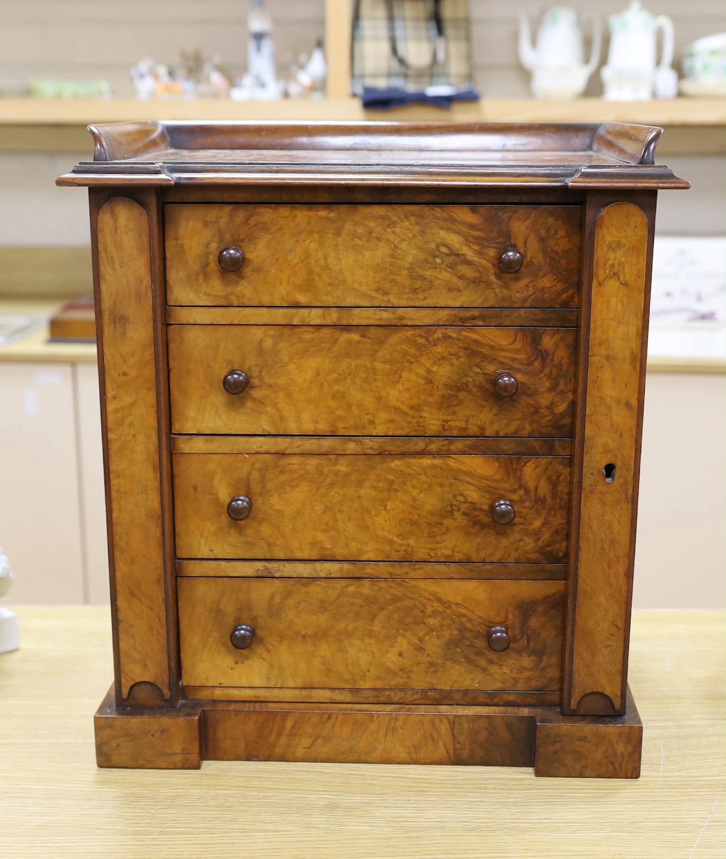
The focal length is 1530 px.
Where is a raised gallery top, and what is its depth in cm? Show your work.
Location: (375, 156)
Endpoints: (62, 178), (685, 182)
Apparent span = √((685 - 62)² + (182 - 178)²) = 623 px
Real span ≈ 44.2 cm
Depth = focal length · real span / apparent span = 1530 · 44.2 / 623 = 108.5 cm
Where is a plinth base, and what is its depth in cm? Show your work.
Location: (370, 737)
Endpoints: (95, 733), (641, 741)
Apparent span = √((641 - 95)² + (741 - 733)²) = 546 px
Real span ≈ 37.9 cm
Depth = focal length · real span / apparent span = 1530 · 37.9 / 546 = 106.2 cm
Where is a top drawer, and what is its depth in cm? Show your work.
Location: (374, 254)
Endpoints: (168, 254), (576, 257)
Apparent span = √((576 - 168)² + (257 - 254)²) = 408 px
Real span ≈ 27.1 cm
Depth = focal length · real span / apparent span = 1530 · 27.1 / 408 = 101.6 cm
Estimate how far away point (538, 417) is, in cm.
103.4
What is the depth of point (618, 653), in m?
1.05
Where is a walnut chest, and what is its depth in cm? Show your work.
Location: (373, 442)
Endpoints: (373, 127), (373, 761)
Apparent span = 761 - 127 = 634 px
Real span ≈ 43.1 cm
Depth = focal length · real span / apparent span = 1530 · 43.1 / 634 = 104.0 cm
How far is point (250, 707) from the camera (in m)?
1.07
